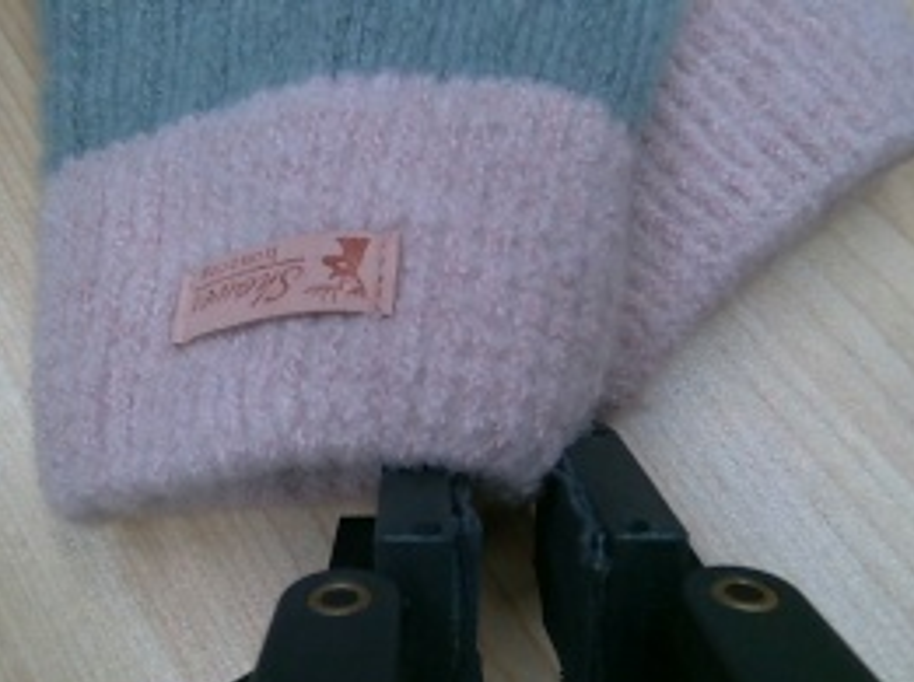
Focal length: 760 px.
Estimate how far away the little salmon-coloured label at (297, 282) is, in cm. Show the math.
True span ≈ 2.7 cm
Edges: (181, 299), (396, 268)
Span in pixels = √((396 − 181)² + (299 − 268)²) = 217 px
Distance from the camera = focal length × true span ÷ span in pixels = 760 × 2.7 ÷ 217 = 9.5 cm
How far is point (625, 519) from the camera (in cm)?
7.2
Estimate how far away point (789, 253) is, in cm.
12.3
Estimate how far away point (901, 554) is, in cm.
11.2
